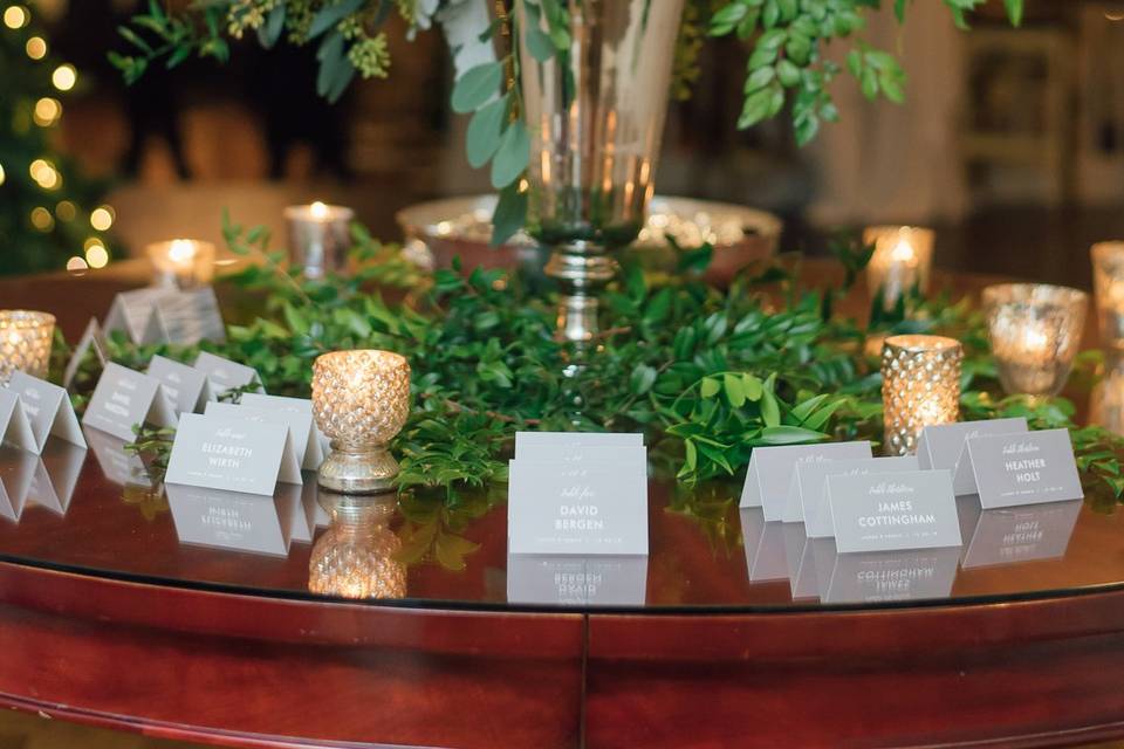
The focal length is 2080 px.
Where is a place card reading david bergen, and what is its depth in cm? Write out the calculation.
Position in the image: (577, 508)
Opposite edges: (507, 508), (646, 507)
Size in pixels = √((646 - 507)² + (508 - 507)²) = 139 px
Real size ≈ 9.0 cm
Distance from the camera = focal length × real size / size in pixels = 2080 × 9.0 / 139 = 134.7 cm
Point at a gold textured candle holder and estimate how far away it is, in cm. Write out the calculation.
Position in the image: (360, 417)
Opposite edges: (357, 493), (363, 350)
Size in pixels = √((363 - 357)² + (493 - 350)²) = 143 px
Real size ≈ 9.9 cm
Distance from the camera = focal length × real size / size in pixels = 2080 × 9.9 / 143 = 144.0 cm
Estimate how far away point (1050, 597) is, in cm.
128.2
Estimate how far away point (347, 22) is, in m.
1.720
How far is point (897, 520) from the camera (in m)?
1.362
